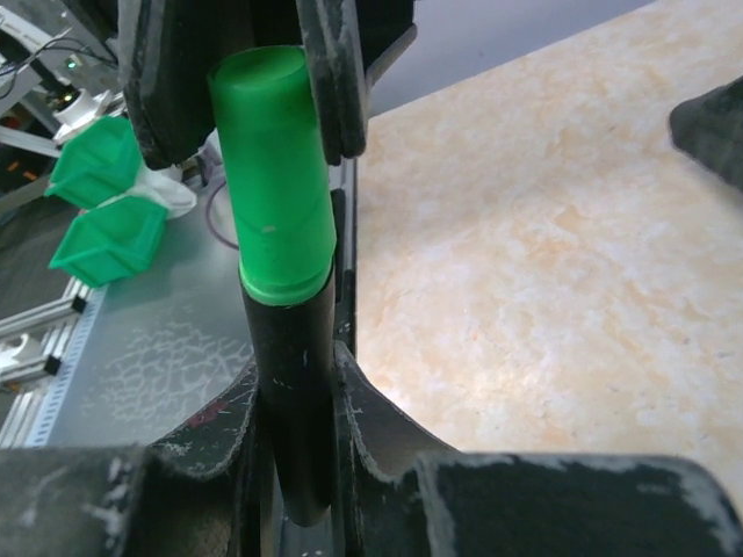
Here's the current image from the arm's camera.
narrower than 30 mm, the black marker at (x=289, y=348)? yes
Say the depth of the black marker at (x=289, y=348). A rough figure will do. about 9 cm
